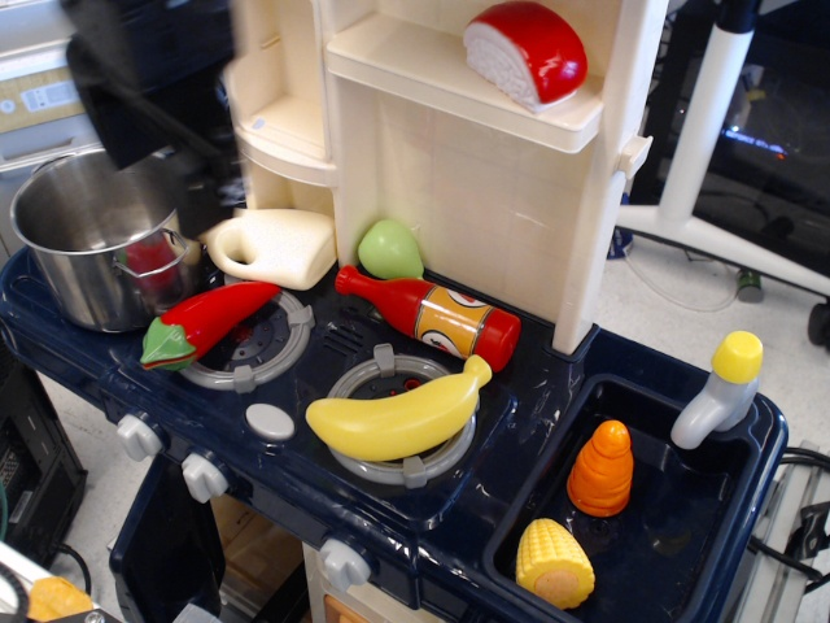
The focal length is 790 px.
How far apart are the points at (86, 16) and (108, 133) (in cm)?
7.2
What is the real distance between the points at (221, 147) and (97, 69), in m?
0.061
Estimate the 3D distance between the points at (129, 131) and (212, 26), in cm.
7.9
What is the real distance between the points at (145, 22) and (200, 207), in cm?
7.9
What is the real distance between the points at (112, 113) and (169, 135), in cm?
5.1
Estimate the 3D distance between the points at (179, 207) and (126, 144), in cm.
6.2
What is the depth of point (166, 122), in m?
0.280
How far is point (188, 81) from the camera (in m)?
0.292
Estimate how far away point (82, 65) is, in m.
0.312
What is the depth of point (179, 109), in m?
0.283
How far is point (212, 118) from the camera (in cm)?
28.2
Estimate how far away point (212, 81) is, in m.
0.293
